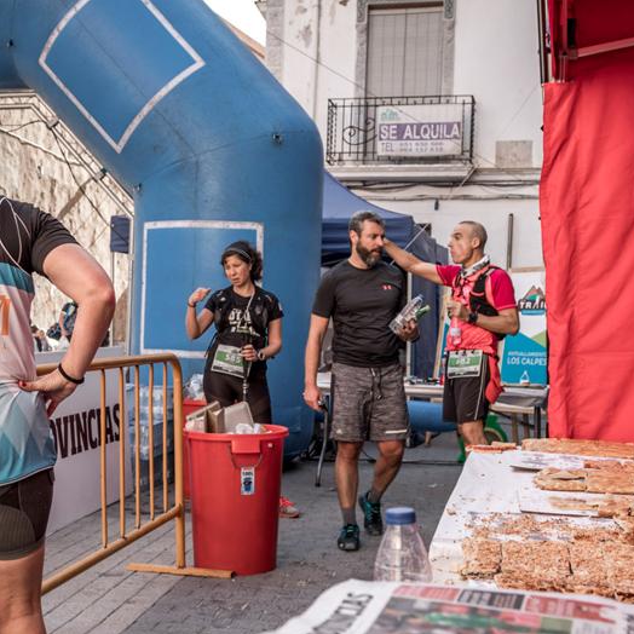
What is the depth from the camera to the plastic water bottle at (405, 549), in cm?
235.9
